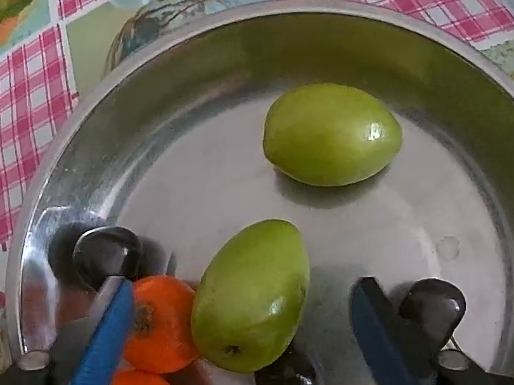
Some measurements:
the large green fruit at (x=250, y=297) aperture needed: 3.4 centimetres.
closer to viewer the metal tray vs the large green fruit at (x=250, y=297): The large green fruit.
